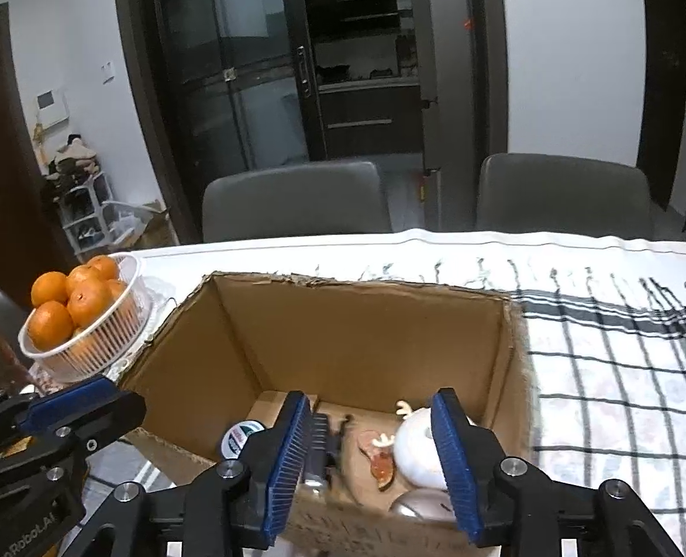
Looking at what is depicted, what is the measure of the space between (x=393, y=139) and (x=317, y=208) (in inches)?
108.19

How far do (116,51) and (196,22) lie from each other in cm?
40.5

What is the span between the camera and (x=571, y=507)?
54 mm

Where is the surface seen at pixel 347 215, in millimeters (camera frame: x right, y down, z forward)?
(6, -109, 619)

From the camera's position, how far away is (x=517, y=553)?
44 mm

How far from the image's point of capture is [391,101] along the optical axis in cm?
290.5

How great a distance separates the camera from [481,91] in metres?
1.225

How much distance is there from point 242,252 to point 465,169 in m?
1.228

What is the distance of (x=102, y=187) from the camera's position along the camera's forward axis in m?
1.510

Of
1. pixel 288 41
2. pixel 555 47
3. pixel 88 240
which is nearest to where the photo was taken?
pixel 555 47

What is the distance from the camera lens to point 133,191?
1594 millimetres

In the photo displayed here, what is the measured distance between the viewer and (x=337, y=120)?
3083mm

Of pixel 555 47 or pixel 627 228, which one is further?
pixel 555 47

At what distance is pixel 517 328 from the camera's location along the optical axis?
0.601 feet

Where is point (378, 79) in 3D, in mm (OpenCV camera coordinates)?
(286, -1786, 2859)

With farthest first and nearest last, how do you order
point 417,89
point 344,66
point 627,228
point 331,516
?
1. point 344,66
2. point 417,89
3. point 627,228
4. point 331,516

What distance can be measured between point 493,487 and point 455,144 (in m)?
1.596

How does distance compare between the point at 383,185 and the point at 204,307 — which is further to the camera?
the point at 383,185

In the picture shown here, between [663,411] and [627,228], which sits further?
[627,228]

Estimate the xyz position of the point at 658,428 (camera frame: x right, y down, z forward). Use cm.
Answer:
(30.4, 14.0, 22.5)

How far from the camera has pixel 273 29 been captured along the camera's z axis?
1.177 meters

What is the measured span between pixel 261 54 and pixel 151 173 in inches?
30.10

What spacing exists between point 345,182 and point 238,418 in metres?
0.430
